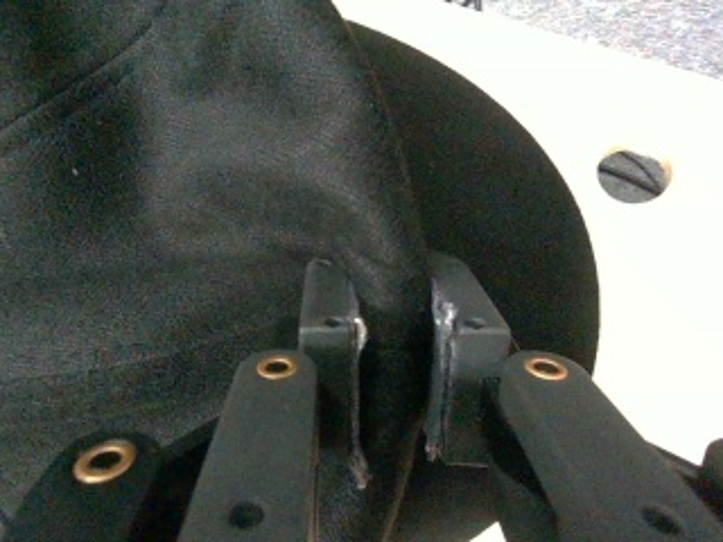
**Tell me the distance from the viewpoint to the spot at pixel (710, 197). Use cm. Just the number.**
35.6

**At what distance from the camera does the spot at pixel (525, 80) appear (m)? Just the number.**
0.403

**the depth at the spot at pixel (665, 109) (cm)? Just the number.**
37.7

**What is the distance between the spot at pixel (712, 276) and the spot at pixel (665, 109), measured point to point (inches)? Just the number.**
5.1

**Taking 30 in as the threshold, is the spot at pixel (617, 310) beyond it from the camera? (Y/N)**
N

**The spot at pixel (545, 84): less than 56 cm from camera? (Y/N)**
Y

